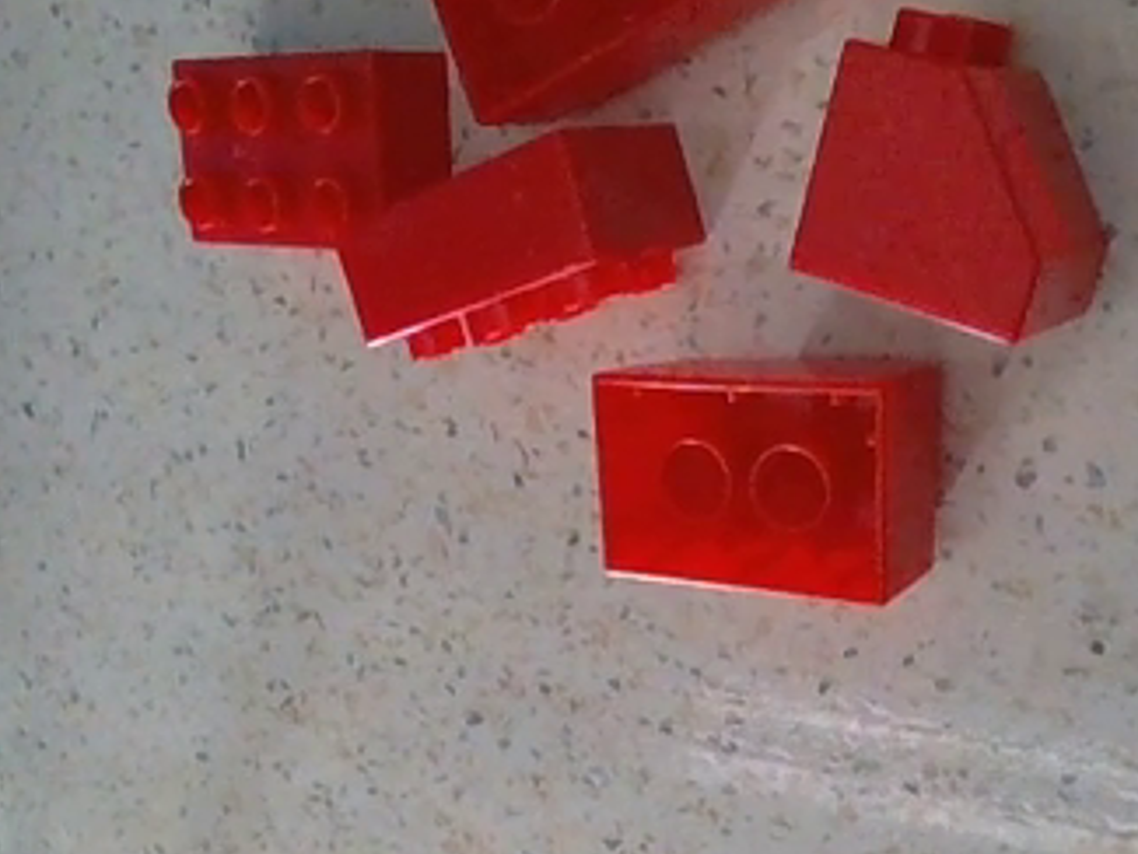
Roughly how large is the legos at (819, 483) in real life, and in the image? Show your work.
True size ~ 5.1 cm
Edges: (600, 483), (940, 483)
Apparent size = 940 - 600 = 340 px
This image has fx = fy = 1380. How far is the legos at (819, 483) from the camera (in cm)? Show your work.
Depth = focal length * true size / apparent size = 1380 * 5.1 / 340 = 20.7 cm
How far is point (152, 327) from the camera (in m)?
0.29
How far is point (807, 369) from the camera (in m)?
0.20
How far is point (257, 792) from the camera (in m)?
0.32
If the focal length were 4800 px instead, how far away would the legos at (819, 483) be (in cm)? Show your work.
Depth = focal length * true size / apparent size = 4800 * 5.1 / 340 = 72.0 cm
